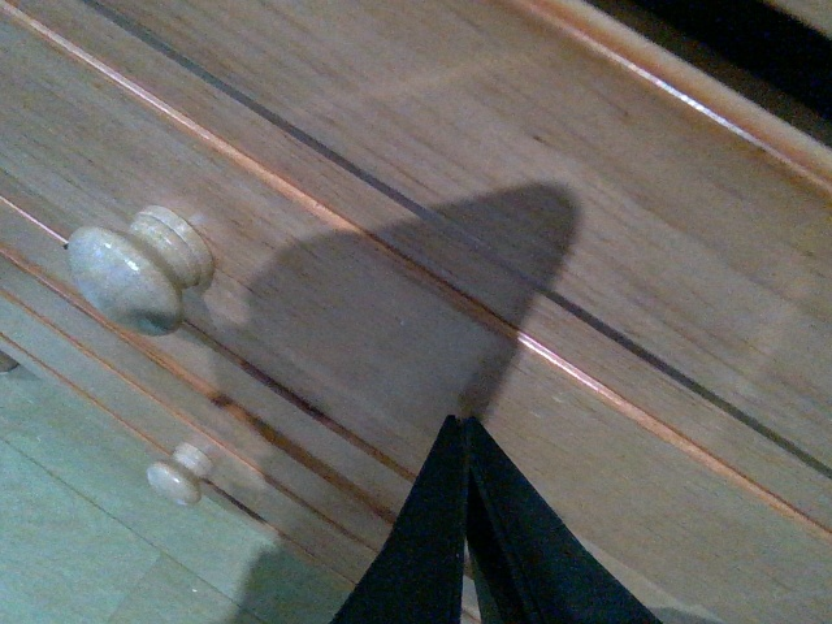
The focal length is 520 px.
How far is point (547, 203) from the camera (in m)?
0.07
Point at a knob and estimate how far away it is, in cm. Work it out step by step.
Pixel: (134, 273)
Opposite edges: (102, 312), (172, 213)
Apparent size = √((172 − 102)² + (312 − 213)²) = 121 px
Real size ≈ 2.2 cm
Depth = focal length × real size ÷ apparent size = 520 × 2.2 ÷ 121 = 9.5 cm
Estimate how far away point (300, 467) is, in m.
0.18
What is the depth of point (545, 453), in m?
0.10
